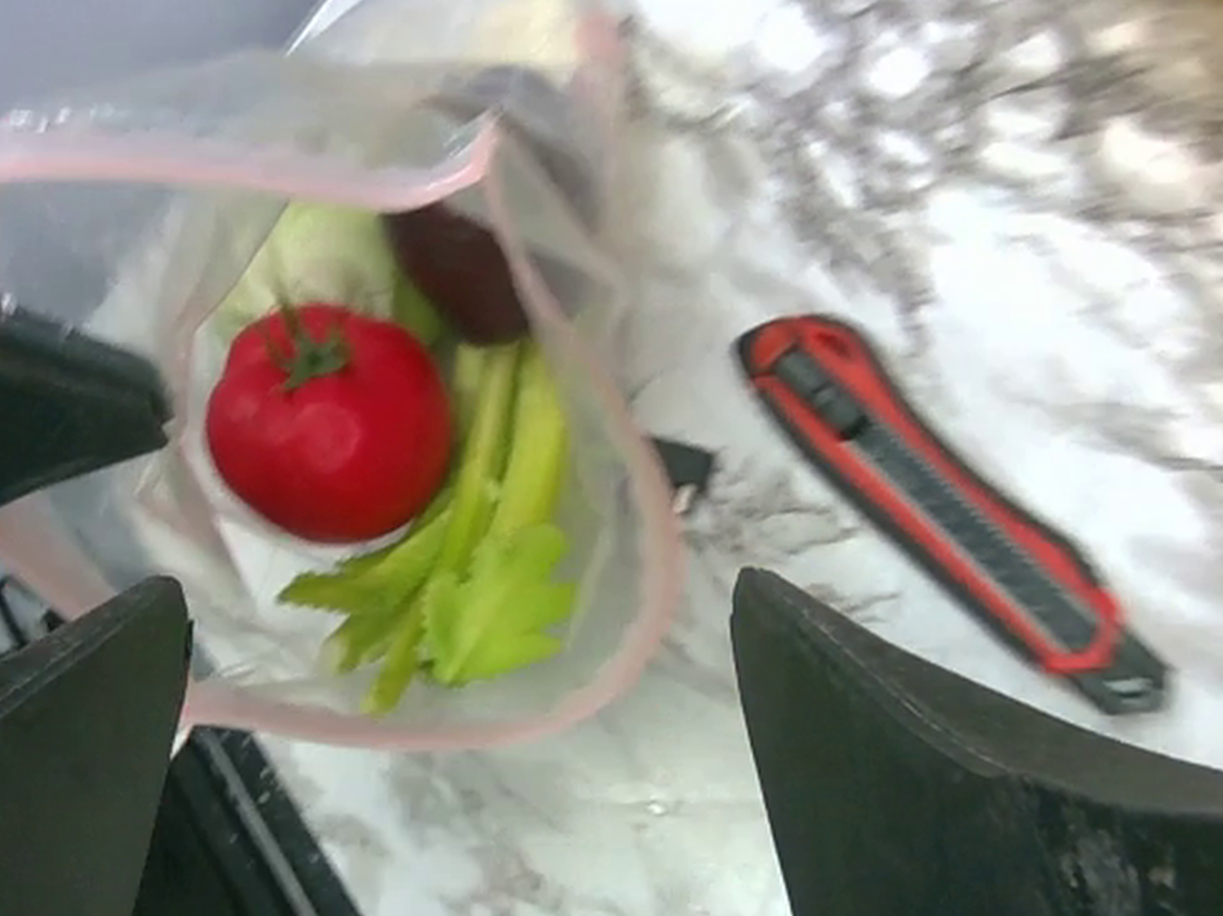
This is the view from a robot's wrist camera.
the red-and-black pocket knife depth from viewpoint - 10.7 in
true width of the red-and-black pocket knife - 1.2 in
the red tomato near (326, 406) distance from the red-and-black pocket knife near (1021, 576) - 8.1 in
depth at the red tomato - 11.7 in
